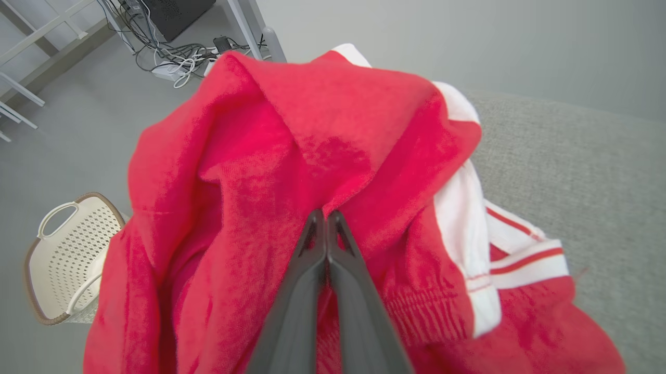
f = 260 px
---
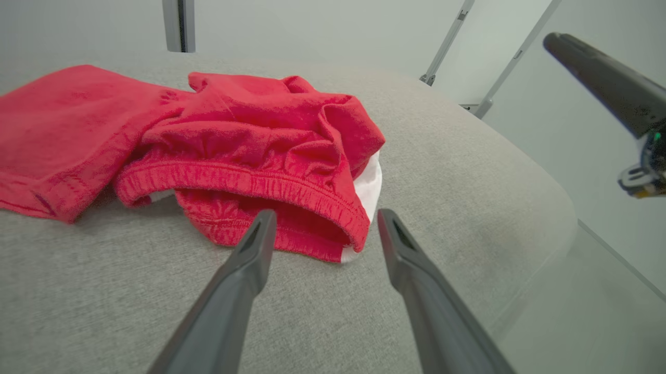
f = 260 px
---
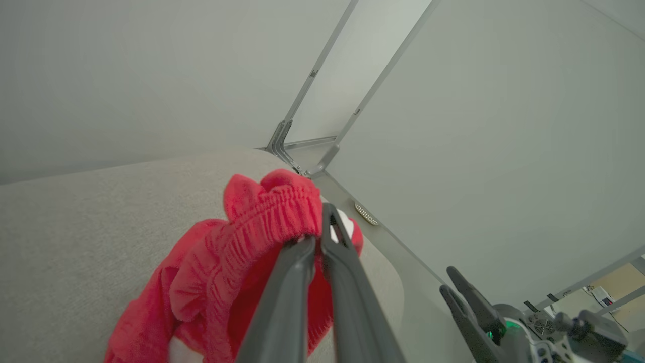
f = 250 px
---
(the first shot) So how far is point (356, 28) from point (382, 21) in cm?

About 6.8 cm apart.

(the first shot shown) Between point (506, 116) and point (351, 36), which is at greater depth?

It's point (351, 36).

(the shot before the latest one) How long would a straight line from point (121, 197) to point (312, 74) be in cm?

I'd say 34.5 cm.

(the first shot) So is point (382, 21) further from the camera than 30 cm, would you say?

Yes

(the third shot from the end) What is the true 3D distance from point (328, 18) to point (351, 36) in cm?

Approximately 6.6 cm.

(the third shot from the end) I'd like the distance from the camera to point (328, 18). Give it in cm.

56.3 cm.

